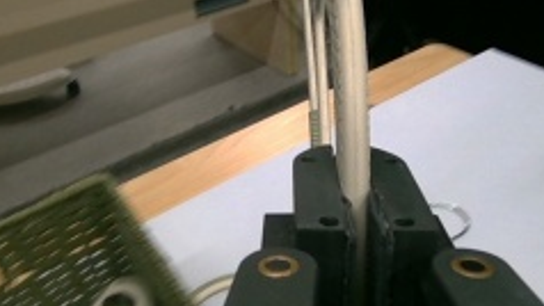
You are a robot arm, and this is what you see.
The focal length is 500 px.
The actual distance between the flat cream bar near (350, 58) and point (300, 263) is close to 3.7 cm.
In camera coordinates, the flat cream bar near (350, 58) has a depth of 8.6 cm.
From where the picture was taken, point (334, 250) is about 7.7 cm away.
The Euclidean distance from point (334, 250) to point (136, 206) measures 49.7 cm.
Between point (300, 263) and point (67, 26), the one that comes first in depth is point (300, 263).
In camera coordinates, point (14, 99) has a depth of 176.5 cm.
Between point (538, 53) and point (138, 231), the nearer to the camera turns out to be point (138, 231).
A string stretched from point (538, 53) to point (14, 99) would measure 166.3 cm.
